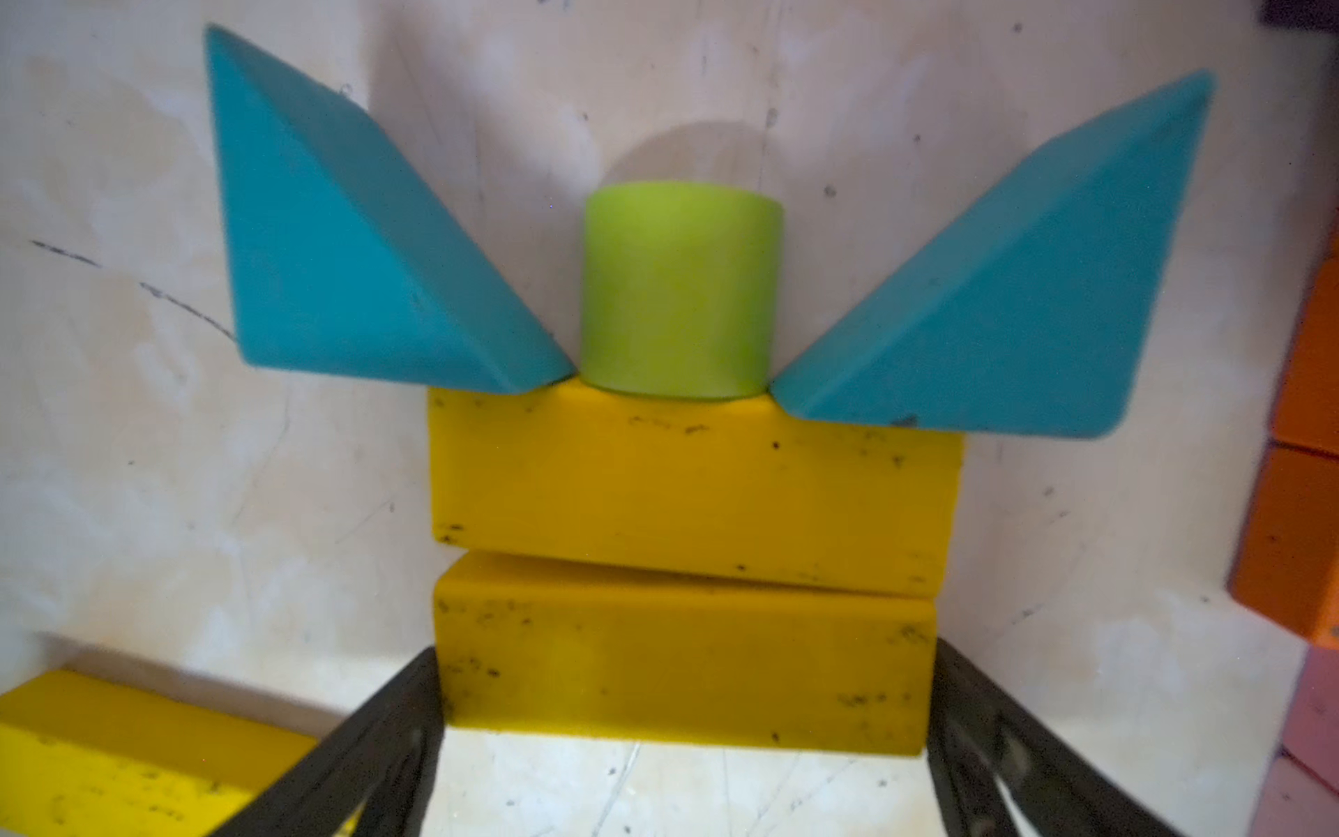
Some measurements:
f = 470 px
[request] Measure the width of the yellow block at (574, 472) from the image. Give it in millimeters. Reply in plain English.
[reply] Around 28 millimetres across.
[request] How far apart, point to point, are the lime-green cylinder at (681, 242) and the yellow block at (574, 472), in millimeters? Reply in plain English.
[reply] About 40 millimetres, straight-line.
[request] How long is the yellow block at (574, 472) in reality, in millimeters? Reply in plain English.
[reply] close to 89 millimetres
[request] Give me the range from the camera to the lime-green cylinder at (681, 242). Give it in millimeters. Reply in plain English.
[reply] I'd estimate 72 millimetres.
